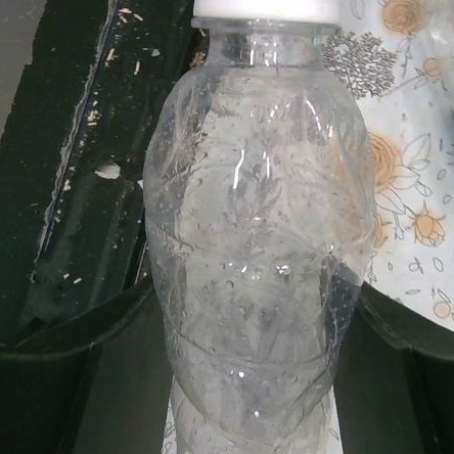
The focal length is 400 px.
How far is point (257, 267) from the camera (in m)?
0.080
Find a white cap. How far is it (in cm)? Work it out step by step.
Location: (231, 3)
Edge pixels: (195, 0), (339, 8)
Size in the image = √((339 - 195)² + (8 - 0)²) = 144 px
Physical size ≈ 2.9 cm
Depth = focal length × physical size / size in the image = 400 × 2.9 / 144 = 8.1 cm
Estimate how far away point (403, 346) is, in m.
0.070
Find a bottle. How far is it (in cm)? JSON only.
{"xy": [261, 205], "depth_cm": 7.9}
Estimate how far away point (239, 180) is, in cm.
7.9
